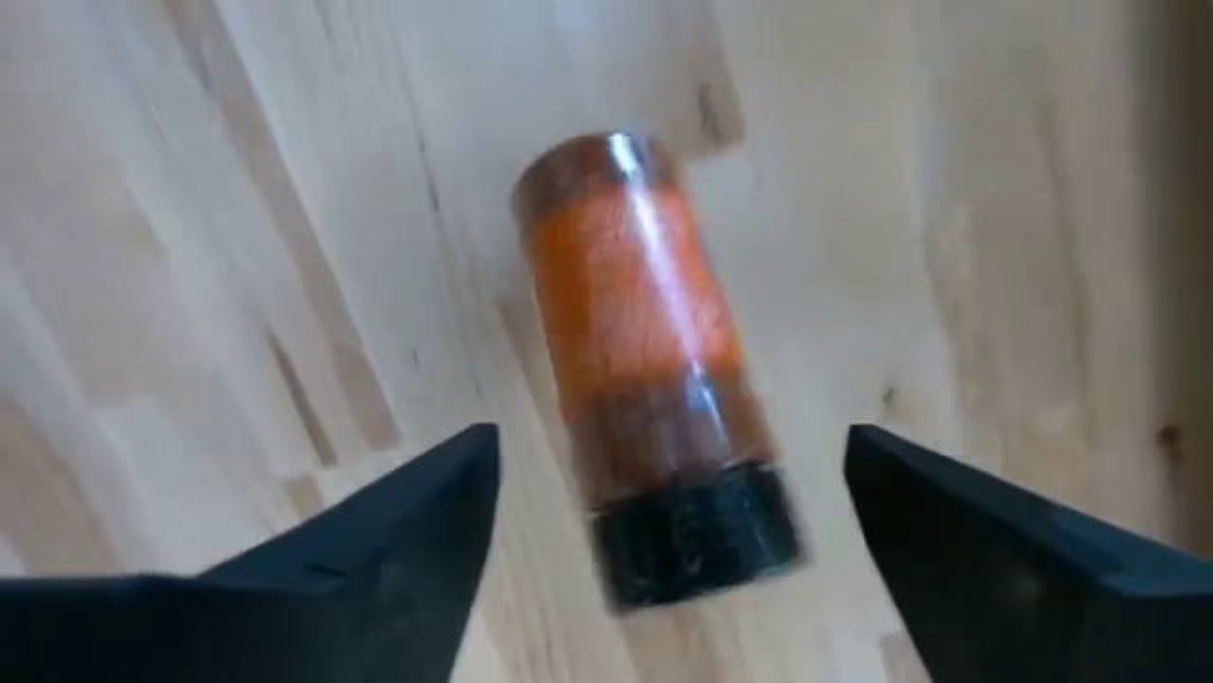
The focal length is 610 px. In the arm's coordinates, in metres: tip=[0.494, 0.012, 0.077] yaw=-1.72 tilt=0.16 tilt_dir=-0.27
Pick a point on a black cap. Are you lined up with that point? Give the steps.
Black cap: at (713, 556)
Going straight down, the gripper lands at: (646, 346)
Gap right in the picture ≈ 0.007 m
Gap up in the picture ≈ -0.021 m
Picture right, in the arm's axes = (cos(yaw), sin(yaw)) = (cos(-1.72), sin(-1.72)) = (-0.149, -0.989)
Picture up, in the arm's axes = (-sin(yaw), cos(yaw)) = (0.989, -0.149)
Move = gap right × picture right + gap up × picture up = 0.007 × (-0.149, -0.989) + (-0.021) × (0.989, -0.149) = (-0.022, -0.004) m
Goal = tip + move = (0.494, 0.012) + (-0.022, -0.004) = (0.472, 0.008) m
Length of the move = √((-0.022)² + (-0.004)²) = 0.022 m
Lined up (within 0.02 m)? 0.022 ≥ 0.02, so no
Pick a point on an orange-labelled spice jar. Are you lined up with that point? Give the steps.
Orange-labelled spice jar: at (596, 224)
Going straight down, the gripper lands at: (646, 346)
Gap right in the picture ≈ -0.015 m
Gap up in the picture ≈ 0.038 m
Picture right, in the arm's axes = (cos(yaw), sin(yaw)) = (cos(-1.72), sin(-1.72)) = (-0.149, -0.989)
Picture up, in the arm's axes = (-sin(yaw), cos(yaw)) = (0.989, -0.149)
Move = gap right × picture right + gap up × picture up = -0.015 × (-0.149, -0.989) + 0.038 × (0.989, -0.149) = (0.040, 0.009) m
Goal = tip + move = (0.494, 0.012) + (0.040, 0.009) = (0.534, 0.021) m
Length of the move = √(0.040² + 0.009²) = 0.041 m
Lined up (within 0.02 m)? 0.041 ≥ 0.02, so no
